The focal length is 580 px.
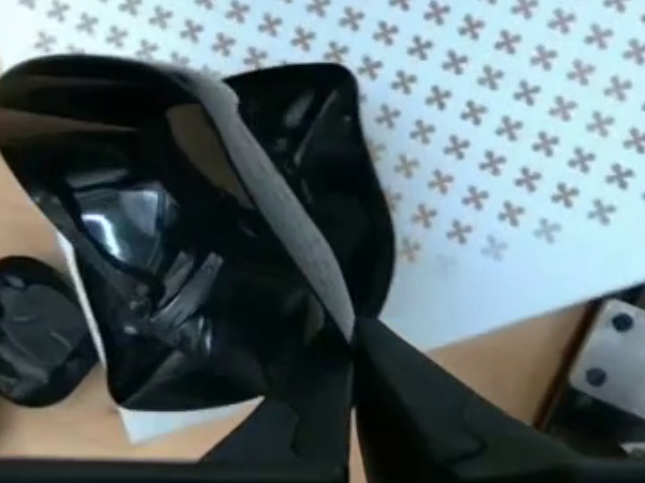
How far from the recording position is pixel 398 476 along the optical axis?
7.4 cm

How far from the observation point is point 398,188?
0.578 feet

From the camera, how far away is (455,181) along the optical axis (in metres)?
0.174

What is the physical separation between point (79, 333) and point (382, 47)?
0.246 meters

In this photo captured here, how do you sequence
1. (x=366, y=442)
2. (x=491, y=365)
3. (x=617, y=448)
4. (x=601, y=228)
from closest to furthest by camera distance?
(x=366, y=442) → (x=601, y=228) → (x=617, y=448) → (x=491, y=365)

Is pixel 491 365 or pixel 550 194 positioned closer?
pixel 550 194

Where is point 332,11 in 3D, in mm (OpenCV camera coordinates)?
(3, -70, 176)

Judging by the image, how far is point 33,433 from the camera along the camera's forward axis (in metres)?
0.360

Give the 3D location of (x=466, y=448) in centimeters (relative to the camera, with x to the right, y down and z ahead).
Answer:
(1.5, 2.2, 6.1)

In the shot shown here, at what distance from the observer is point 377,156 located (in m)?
0.177

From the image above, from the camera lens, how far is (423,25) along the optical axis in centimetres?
17.3

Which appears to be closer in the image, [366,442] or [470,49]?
[366,442]

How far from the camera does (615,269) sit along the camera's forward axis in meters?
0.170

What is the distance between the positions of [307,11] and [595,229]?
107 mm

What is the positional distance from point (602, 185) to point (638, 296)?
163 millimetres

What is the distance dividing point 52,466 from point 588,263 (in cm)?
16.6

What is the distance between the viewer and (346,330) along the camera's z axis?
9.8 cm

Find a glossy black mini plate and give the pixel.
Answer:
[169, 240]
